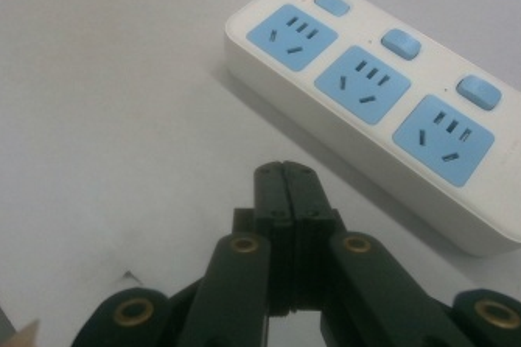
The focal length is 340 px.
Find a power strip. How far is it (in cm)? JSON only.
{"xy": [389, 97], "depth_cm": 15.1}
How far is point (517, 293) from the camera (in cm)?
14.8
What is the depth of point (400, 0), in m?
0.221
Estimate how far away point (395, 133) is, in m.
0.143
